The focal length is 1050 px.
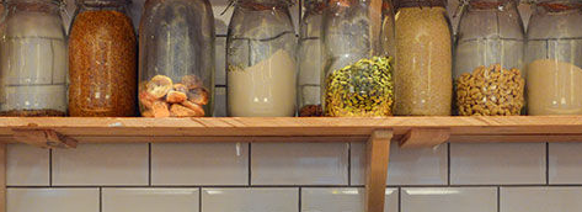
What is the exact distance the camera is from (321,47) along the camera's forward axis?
6.79 ft

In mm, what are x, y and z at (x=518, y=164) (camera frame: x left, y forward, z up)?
(-497, 2326, -128)

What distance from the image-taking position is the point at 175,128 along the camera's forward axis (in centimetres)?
199

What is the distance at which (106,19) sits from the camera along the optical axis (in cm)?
210

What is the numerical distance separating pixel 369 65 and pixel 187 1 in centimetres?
39

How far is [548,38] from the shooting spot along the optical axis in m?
2.14

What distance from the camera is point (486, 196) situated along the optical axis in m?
2.32

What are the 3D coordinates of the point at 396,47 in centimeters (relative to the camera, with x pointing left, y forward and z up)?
(-21, 209, 12)

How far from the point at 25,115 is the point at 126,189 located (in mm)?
338

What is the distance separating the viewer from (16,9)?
2.14 metres

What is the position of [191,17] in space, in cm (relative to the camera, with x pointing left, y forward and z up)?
(20, 209, 18)

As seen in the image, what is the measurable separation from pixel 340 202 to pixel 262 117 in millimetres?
369

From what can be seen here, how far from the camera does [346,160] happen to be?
2.30 m

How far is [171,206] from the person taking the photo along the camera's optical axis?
90.5 inches

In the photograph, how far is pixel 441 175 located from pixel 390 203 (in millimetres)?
128

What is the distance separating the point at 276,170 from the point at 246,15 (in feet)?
1.21

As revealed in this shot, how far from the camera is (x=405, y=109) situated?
2.05 meters

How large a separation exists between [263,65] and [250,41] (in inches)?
2.6
